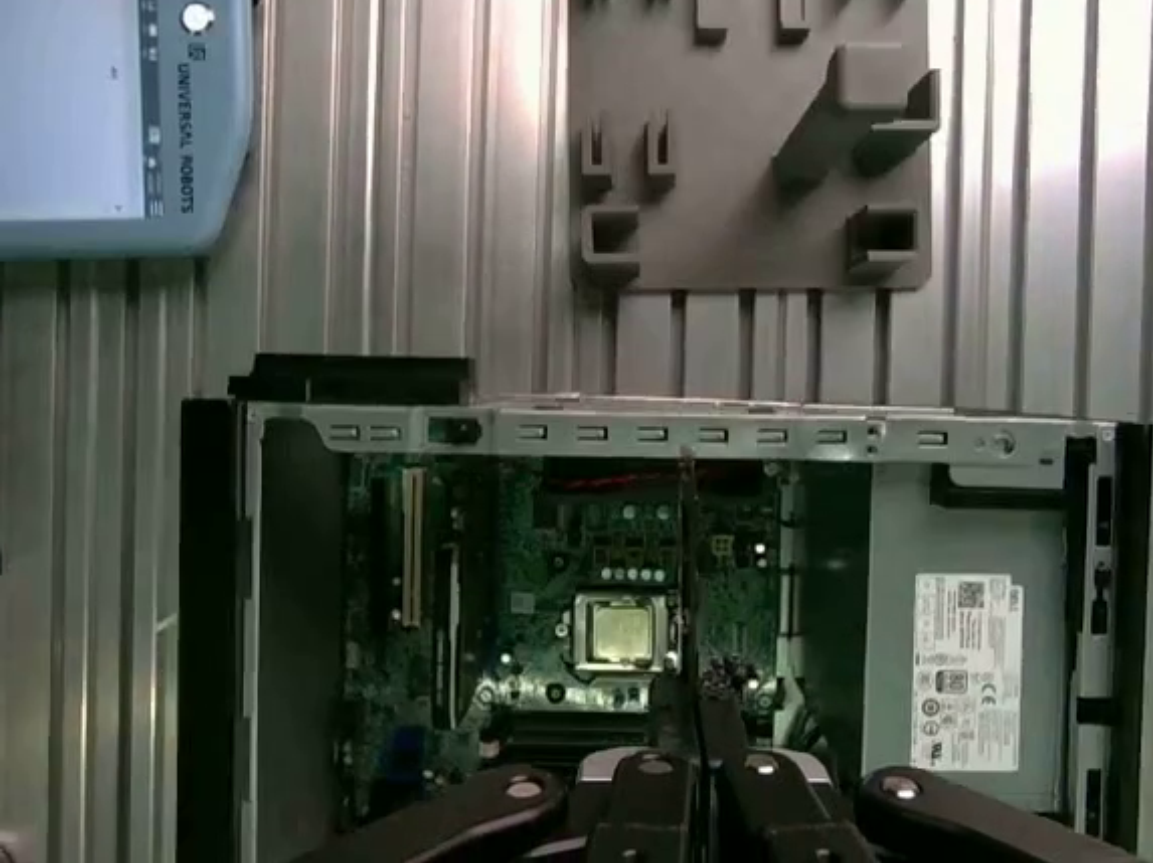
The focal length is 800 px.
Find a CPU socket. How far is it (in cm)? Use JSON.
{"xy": [618, 628], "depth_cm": 44.5}
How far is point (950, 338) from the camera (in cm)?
46.6
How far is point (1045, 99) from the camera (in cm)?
46.5
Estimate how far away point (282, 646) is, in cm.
33.3
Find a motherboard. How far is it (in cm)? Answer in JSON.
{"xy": [516, 622], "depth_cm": 45.0}
